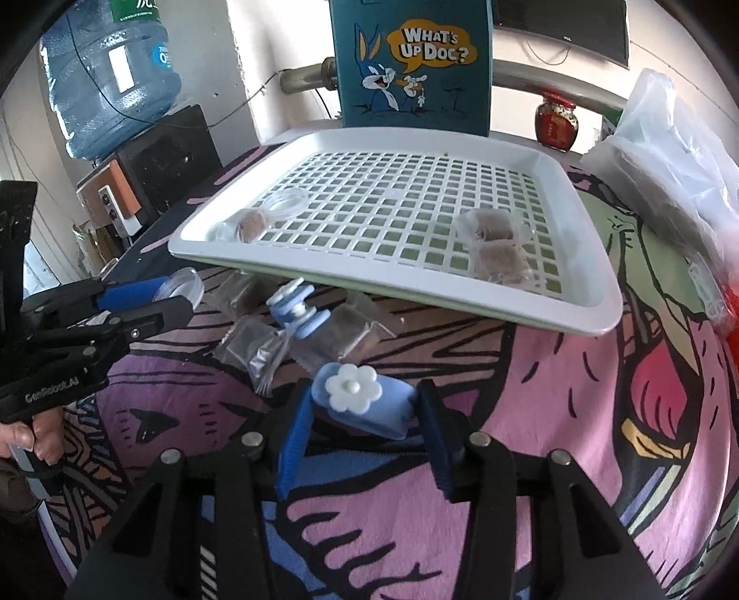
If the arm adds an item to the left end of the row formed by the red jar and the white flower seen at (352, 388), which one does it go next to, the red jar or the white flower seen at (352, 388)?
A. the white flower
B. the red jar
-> A. the white flower
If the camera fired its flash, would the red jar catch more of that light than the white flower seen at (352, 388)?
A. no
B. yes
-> A. no
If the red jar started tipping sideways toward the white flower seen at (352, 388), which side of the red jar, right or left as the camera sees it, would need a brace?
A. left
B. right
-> A. left
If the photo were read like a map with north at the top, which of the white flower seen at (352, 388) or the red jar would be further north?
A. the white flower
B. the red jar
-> B. the red jar
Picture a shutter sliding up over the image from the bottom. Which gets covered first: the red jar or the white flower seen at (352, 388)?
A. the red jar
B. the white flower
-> B. the white flower
